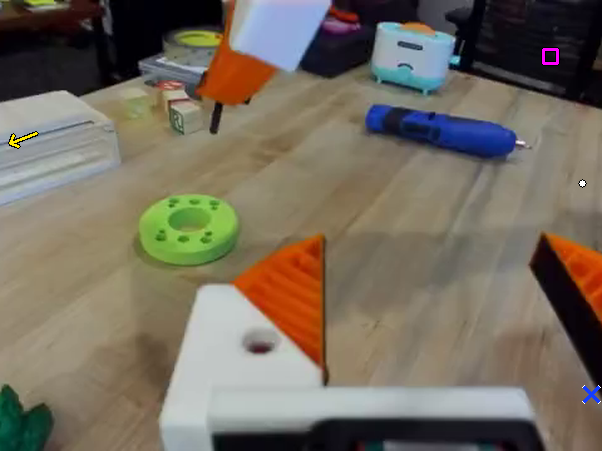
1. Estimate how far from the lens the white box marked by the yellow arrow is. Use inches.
about 18.3 inches
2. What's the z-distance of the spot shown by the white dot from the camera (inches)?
about 23.0 inches
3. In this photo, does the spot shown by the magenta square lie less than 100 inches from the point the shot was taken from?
yes
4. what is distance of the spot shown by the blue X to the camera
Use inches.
about 12.8 inches
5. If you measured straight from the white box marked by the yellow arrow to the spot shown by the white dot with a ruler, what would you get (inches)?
about 26.2 inches
